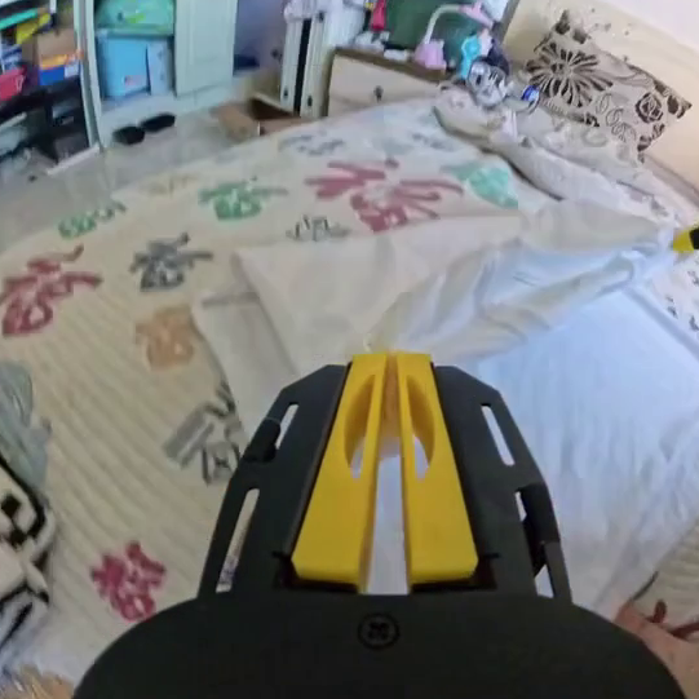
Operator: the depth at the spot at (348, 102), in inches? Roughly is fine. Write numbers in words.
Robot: Fifty-eight inches.
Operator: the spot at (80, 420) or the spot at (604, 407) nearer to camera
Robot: The spot at (80, 420).
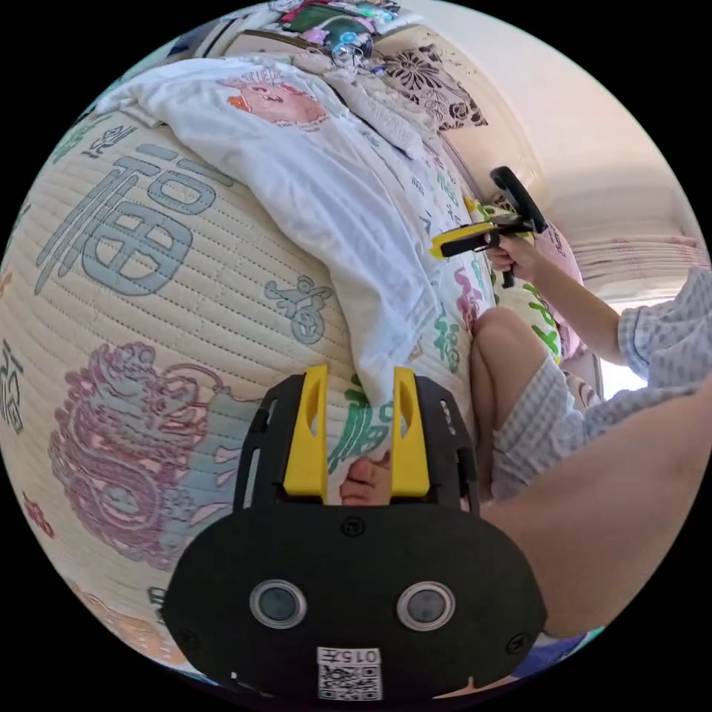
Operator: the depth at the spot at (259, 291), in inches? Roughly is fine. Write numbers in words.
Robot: Six inches.
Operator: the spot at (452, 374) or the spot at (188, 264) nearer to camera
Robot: The spot at (188, 264).
